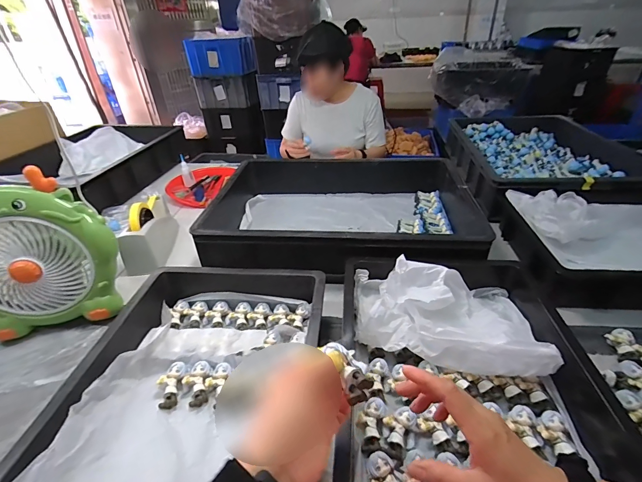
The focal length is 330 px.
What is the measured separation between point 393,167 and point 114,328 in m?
0.701

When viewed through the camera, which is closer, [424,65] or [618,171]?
[618,171]

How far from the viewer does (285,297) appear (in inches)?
23.43

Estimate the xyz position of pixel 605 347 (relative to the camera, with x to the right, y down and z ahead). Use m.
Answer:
(0.413, 0.155, 0.475)

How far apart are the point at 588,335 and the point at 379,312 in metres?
0.322

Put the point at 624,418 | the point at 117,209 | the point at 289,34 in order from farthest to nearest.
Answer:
1. the point at 289,34
2. the point at 117,209
3. the point at 624,418

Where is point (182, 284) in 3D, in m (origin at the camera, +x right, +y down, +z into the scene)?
(-0.247, 0.078, 0.584)

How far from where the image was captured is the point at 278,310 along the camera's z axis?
58.2 centimetres

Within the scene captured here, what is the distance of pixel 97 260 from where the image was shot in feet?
1.841

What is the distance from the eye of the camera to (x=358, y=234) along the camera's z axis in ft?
2.009

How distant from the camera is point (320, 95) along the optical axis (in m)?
1.158

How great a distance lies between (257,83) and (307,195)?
1430 mm

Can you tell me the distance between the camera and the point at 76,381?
40.5 centimetres

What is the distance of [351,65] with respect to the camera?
2501mm

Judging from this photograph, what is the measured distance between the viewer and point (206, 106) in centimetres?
223.2

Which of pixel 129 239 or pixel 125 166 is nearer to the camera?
pixel 129 239

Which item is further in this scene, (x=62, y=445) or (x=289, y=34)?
(x=289, y=34)

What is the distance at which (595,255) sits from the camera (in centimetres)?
59.3

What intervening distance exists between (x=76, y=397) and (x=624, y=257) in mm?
885

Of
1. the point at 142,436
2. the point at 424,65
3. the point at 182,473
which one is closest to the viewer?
the point at 182,473

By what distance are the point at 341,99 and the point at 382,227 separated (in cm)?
59.7

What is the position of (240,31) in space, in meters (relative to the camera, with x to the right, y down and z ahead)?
(-0.514, -1.330, 2.082)

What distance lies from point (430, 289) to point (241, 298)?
0.330 m
